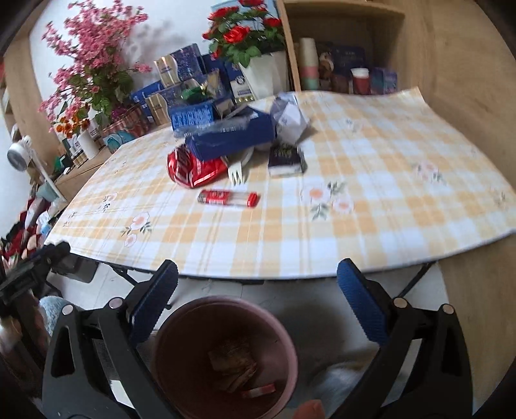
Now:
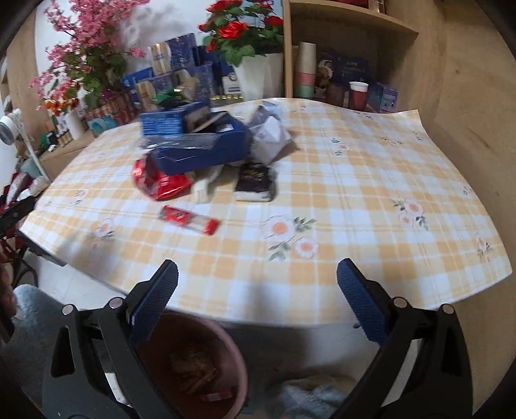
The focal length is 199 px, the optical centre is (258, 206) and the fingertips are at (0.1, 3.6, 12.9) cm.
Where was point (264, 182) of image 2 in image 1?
[294, 158]
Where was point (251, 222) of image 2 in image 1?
[289, 192]
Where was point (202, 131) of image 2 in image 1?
[232, 118]
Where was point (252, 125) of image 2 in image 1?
[273, 113]
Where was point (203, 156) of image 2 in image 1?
[236, 139]
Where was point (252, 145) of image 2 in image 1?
[278, 129]
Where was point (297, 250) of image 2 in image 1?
[336, 209]
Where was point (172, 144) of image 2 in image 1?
[207, 129]
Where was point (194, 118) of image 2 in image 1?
[223, 109]
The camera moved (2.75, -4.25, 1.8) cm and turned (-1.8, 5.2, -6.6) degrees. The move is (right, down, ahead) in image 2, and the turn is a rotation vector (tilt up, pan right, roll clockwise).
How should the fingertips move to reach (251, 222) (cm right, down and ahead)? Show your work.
Same point in image 1: (289, 192)
Lens distortion: small
Without the rotation = (289, 192) rotated by (1.8, -5.2, 6.6) degrees = (273, 188)
Disparity in y = 188 - 222 = -34 px
Pixels from centre = 188 - 206 = -18 px
Depth = (focal length * move down - pixels from centre * move ahead) / disparity = (199 * (-4.25) - (-18) * 1.8) / (-34) = (-845.75 - (-32.4)) / (-34) = -813.35 / (-34) = 23.9 cm
Right of the camera = (x - centre x) * depth / focal length = (251 - 258) * 23.9 / 199 = -0.8 cm
Down from the camera = (y - centre y) * depth / focal length = (222 - 206) * 23.9 / 199 = 1.9 cm
From the fingertips = (right, down, depth) - fingertips = (-0.8, 1.9, 23.9) - (0.1, 3.6, 12.9) = (-0.9, -1.7, 11.0) cm
Between the fingers? no
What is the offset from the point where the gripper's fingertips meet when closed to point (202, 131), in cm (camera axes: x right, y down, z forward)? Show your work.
Same point in image 1: (232, 118)
Lens distortion: too large to triangulate
Depth: about 24.2 cm
Right of the camera: about -7.4 cm
Down from the camera: about -9.9 cm
From the fingertips = (right, down, depth) - fingertips = (-7.4, -9.9, 24.2) - (0.1, 3.6, 12.9) = (-7.5, -13.5, 11.3) cm
Between the fingers? no
